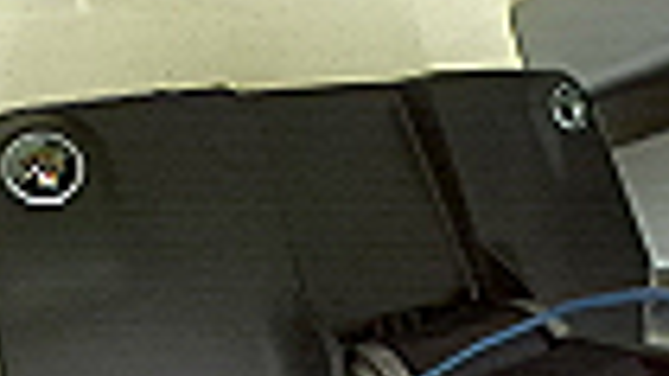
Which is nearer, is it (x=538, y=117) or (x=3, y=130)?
(x=3, y=130)

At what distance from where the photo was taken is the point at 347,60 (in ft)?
2.96

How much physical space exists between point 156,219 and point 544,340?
12.37 inches

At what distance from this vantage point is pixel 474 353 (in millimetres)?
404

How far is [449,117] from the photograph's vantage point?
1.943ft

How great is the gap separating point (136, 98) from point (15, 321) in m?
0.19

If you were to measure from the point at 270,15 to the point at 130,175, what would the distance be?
47.3 cm

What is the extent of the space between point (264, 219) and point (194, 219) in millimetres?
56

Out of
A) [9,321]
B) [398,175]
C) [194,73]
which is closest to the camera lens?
[9,321]

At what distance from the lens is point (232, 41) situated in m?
0.83

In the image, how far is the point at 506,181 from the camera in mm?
596

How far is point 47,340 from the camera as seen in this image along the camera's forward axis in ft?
1.35

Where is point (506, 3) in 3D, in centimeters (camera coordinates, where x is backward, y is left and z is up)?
(-106.0, -31.3, 33.6)

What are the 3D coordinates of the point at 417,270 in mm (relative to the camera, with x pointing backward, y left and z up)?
(-550, -80, -80)

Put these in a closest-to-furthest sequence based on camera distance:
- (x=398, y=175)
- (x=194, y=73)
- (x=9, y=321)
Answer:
(x=9, y=321)
(x=398, y=175)
(x=194, y=73)

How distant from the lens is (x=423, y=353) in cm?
40.8

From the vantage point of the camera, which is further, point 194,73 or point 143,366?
point 194,73

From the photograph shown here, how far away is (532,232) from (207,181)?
330 millimetres

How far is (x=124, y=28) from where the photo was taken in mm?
769

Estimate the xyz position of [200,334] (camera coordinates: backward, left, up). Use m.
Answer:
(-0.441, 0.102, -0.113)

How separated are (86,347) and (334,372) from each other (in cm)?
18.1

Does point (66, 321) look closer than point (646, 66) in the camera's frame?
Yes

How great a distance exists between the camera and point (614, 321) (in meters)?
0.60
